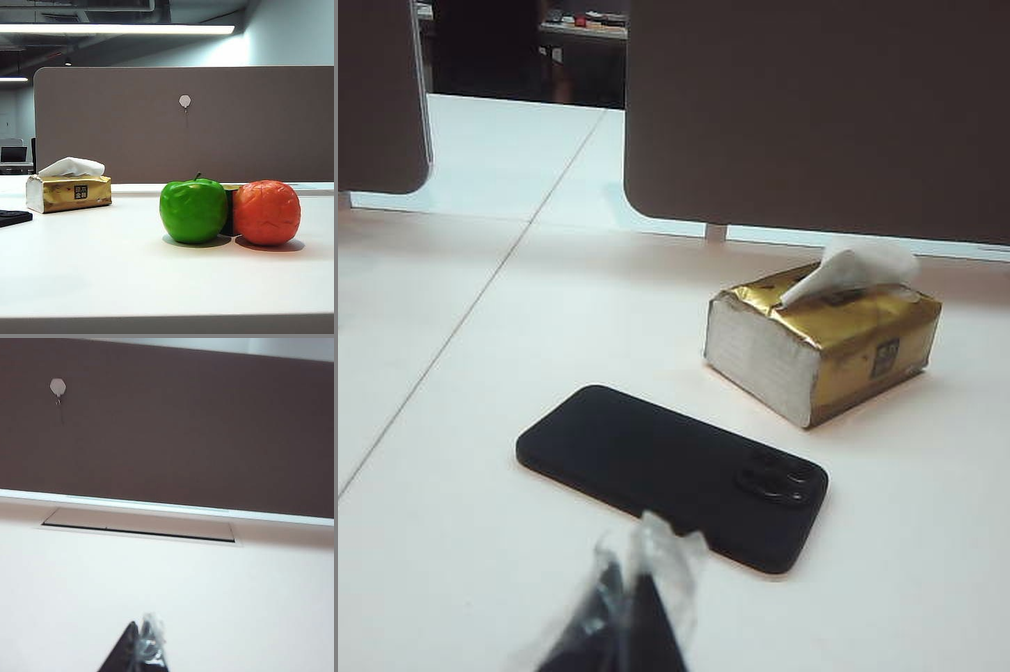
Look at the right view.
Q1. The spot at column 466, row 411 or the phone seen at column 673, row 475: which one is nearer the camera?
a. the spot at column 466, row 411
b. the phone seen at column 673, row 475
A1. b

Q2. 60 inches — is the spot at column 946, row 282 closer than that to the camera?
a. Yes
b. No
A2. a

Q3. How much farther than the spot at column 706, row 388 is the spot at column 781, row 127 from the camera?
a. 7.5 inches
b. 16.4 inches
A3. a

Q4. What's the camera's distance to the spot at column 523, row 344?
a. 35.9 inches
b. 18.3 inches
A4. b

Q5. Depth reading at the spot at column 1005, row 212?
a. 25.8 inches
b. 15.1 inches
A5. a

